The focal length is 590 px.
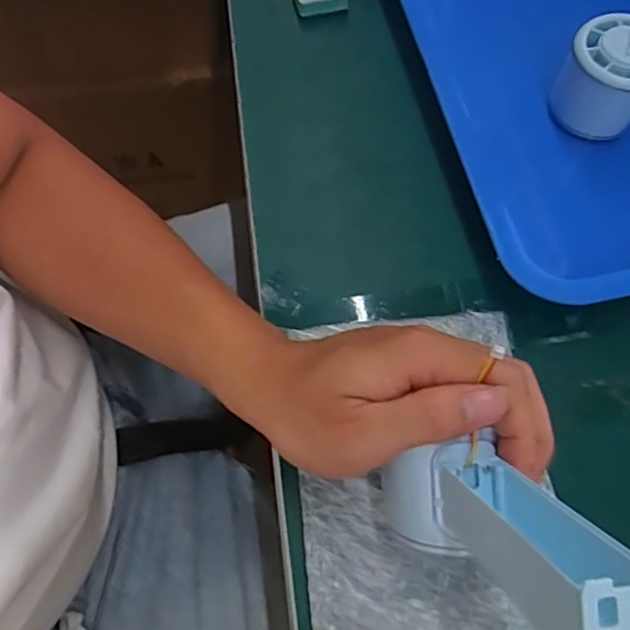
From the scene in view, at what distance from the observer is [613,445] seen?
12.75 inches

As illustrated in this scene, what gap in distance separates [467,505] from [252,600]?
0.282 m

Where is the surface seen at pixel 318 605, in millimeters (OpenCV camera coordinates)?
(1, 129, 294)

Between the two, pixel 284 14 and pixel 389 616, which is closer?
pixel 389 616

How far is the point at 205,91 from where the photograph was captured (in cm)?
82.9

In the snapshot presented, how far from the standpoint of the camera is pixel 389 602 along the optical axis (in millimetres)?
293

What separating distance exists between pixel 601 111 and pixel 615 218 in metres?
0.076

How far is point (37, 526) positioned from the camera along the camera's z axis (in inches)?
12.26

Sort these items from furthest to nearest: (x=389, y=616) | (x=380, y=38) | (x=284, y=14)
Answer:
(x=284, y=14) > (x=380, y=38) > (x=389, y=616)

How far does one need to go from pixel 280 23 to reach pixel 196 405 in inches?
12.64

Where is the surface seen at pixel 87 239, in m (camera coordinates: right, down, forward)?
(-0.125, -0.044, 0.320)

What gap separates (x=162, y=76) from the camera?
2.692ft

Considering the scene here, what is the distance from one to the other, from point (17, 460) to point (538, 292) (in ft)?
0.931

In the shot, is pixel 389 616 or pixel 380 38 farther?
pixel 380 38

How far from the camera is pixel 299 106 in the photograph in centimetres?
40.7

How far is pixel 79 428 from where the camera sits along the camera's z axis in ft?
1.162

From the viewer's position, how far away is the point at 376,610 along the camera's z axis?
29.0 cm

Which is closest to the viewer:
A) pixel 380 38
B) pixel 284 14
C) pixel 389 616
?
pixel 389 616

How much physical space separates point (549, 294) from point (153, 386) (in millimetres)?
310

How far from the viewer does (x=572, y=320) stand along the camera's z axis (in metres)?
0.345

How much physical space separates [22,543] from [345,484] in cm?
15.8

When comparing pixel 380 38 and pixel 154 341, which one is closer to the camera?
pixel 154 341

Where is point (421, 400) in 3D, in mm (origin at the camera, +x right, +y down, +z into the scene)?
(42, 32, 245)
